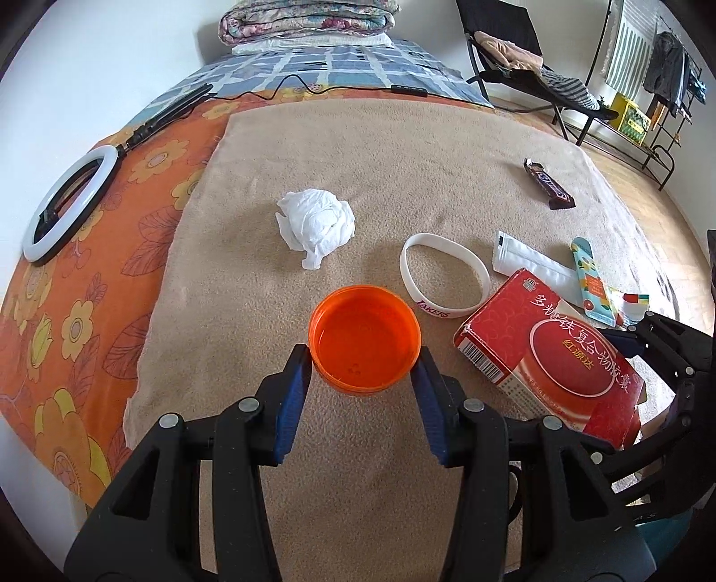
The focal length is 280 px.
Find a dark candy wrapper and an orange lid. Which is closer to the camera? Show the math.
Dark candy wrapper: pixel (558, 194), depth ~ 24.0 cm
Orange lid: pixel (364, 334), depth ~ 11.4 cm
Compare the depths: 11.4 < 24.0
Closer: orange lid
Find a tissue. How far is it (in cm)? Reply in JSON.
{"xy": [317, 223], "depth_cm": 16.9}
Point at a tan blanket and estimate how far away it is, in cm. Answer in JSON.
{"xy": [361, 502], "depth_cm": 11.2}
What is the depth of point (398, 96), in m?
0.395
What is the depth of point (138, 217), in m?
0.223
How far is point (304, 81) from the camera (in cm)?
48.9
